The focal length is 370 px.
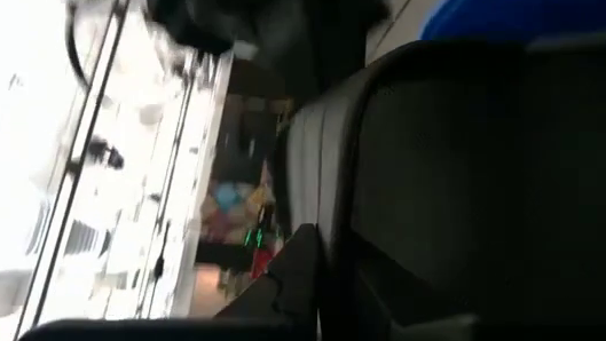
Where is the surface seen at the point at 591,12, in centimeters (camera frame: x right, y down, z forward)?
(27.5, -15.1, 36.4)

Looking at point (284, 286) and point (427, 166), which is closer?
point (284, 286)

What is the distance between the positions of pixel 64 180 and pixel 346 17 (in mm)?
2849

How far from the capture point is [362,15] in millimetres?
203

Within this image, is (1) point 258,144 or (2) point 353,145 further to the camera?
(1) point 258,144

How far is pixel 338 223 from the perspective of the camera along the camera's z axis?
9.1 cm

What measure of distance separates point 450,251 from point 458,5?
30.7cm

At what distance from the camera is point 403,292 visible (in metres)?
0.07

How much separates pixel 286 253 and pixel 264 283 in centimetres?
1.6

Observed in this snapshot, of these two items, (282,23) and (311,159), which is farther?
(282,23)

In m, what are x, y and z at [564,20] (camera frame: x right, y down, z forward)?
(0.260, -0.150, 0.379)

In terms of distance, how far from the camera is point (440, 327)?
0.04 m

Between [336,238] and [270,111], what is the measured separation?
312.5cm

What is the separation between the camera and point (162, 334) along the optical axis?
34 millimetres

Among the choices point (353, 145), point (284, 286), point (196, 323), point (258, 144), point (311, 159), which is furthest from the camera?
point (258, 144)

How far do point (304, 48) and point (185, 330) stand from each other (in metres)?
0.16

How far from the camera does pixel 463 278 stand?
168mm

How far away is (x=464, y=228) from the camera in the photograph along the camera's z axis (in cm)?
17.4

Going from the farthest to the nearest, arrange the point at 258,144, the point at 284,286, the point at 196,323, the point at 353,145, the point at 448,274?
the point at 258,144, the point at 448,274, the point at 353,145, the point at 284,286, the point at 196,323

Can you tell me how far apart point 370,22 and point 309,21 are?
51mm

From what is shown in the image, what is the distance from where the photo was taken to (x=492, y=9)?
38.0 centimetres

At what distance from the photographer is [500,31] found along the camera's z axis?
16.07 inches

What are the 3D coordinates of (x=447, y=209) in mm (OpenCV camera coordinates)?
(67, 18, 174)
